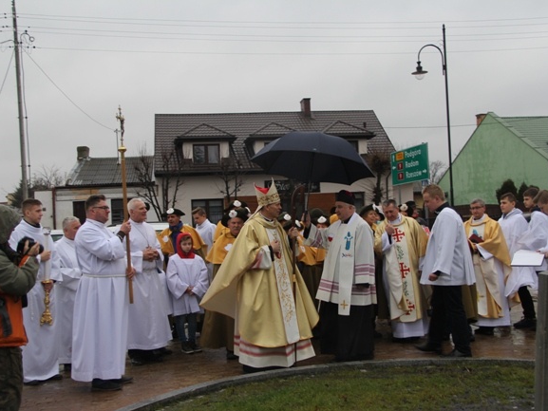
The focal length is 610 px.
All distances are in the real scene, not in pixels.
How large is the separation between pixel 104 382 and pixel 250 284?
6.41 ft

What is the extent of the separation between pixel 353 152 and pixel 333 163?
63 cm

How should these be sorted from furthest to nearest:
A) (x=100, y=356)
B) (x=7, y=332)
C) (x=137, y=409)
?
(x=100, y=356) > (x=137, y=409) > (x=7, y=332)

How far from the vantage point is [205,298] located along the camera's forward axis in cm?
723

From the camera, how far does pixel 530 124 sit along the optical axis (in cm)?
4192

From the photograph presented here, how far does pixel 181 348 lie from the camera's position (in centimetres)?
921

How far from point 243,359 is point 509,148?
38092 millimetres

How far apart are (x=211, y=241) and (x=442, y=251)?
476 cm

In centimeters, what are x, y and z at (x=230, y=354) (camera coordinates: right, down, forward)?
(-60, 205, 835)

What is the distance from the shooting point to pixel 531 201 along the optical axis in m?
9.72

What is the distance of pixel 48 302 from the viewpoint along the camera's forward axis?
7.46 meters

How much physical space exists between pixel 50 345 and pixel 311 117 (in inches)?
1337

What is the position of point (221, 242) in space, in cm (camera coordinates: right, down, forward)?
(-78, 55, 906)

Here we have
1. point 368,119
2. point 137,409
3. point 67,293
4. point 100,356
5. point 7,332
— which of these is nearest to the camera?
point 7,332

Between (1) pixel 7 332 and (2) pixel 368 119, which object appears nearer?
(1) pixel 7 332

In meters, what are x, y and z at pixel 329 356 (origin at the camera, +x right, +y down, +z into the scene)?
(0.75, 2.04, 8.22)

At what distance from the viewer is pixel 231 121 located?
39.2 metres

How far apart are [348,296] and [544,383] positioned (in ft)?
11.0

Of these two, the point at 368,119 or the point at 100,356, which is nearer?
the point at 100,356

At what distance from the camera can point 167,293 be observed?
29.5ft

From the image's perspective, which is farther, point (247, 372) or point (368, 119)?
point (368, 119)

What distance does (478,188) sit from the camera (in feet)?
147

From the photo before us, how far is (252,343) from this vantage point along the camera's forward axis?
6953mm
